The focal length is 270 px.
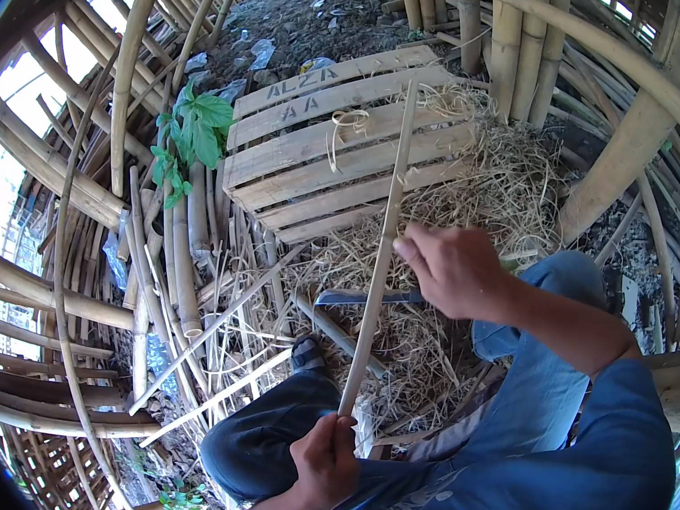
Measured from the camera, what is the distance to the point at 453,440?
424 millimetres

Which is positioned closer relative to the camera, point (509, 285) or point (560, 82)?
point (509, 285)

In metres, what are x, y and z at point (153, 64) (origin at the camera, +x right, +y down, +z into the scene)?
(-1.449, -1.381, 1.311)

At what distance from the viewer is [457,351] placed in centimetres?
68.6

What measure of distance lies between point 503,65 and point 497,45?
6.3cm

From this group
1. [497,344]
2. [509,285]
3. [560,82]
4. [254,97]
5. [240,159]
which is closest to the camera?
[509,285]

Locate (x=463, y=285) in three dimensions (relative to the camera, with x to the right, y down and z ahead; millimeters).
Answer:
(115, 30, 236)

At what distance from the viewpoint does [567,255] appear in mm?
280

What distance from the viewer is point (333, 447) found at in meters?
0.24

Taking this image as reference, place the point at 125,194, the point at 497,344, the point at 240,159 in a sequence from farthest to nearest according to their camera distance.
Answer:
the point at 125,194, the point at 240,159, the point at 497,344

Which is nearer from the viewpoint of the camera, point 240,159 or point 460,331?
point 240,159

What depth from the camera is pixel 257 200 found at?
0.64m

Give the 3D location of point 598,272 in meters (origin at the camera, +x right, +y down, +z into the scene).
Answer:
(0.362, 0.031, 0.255)

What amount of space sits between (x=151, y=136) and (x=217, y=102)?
43.75 inches

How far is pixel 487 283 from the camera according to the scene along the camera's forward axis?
0.765 feet

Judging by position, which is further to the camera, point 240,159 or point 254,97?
point 254,97

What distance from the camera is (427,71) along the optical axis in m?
0.55

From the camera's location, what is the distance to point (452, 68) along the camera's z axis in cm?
102.8

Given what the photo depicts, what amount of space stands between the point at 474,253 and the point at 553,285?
17.5 centimetres

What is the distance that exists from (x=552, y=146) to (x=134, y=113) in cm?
238.7

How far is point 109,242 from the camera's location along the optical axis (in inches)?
37.96

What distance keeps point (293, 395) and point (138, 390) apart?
1.01 meters

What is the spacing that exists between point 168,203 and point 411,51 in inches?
42.37
